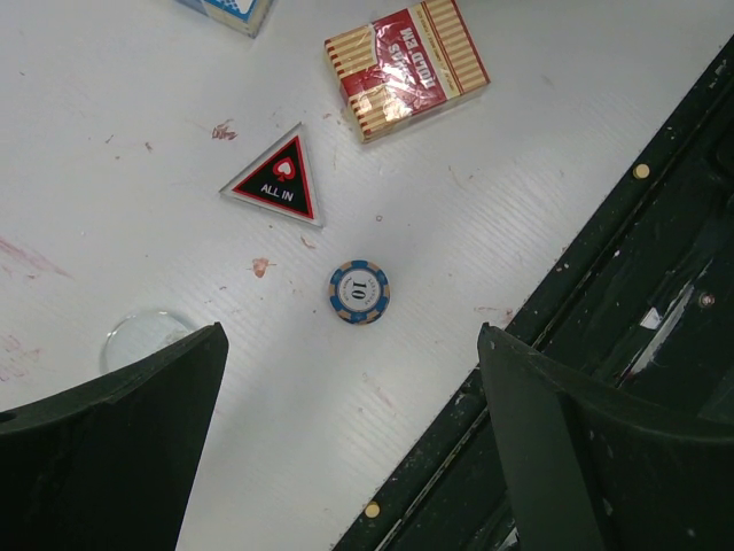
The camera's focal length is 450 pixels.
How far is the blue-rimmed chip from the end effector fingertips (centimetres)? 15.2 centimetres
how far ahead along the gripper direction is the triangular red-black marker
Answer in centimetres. 15.5 centimetres
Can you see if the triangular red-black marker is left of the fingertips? yes
